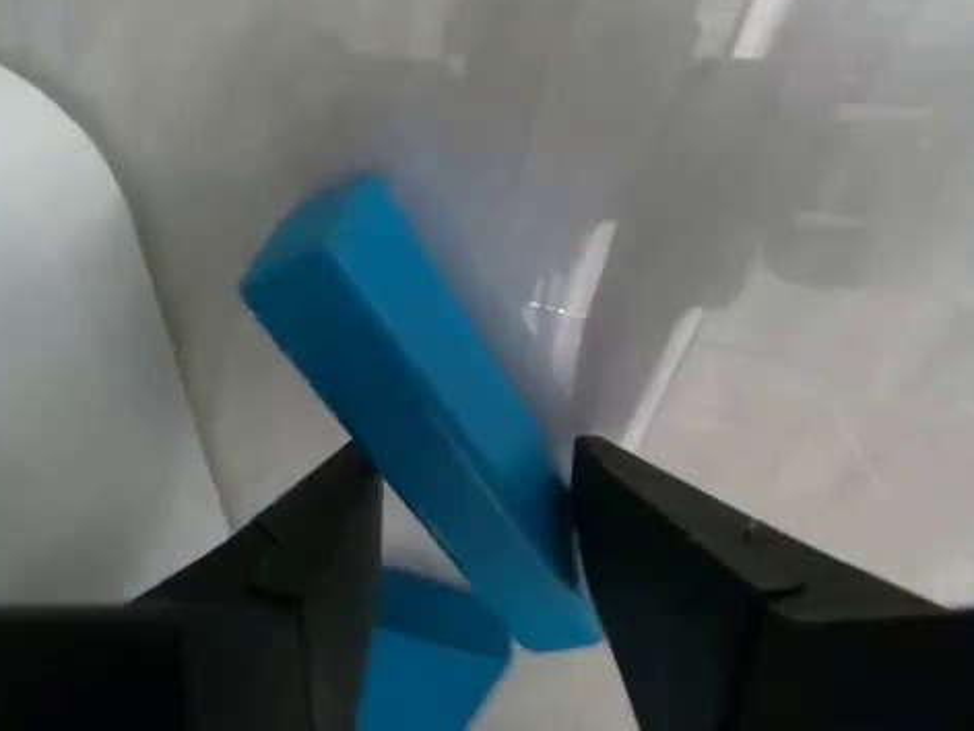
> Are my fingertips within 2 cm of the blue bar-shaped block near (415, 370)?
no
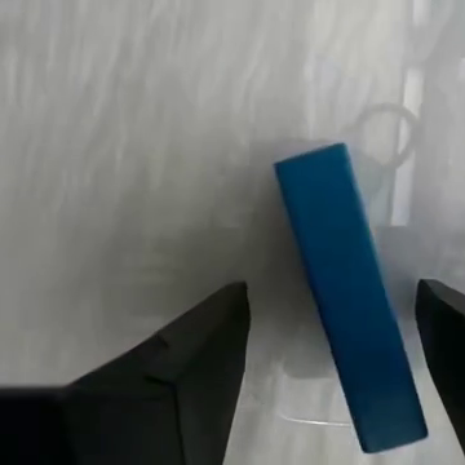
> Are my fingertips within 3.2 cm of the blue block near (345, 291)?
yes
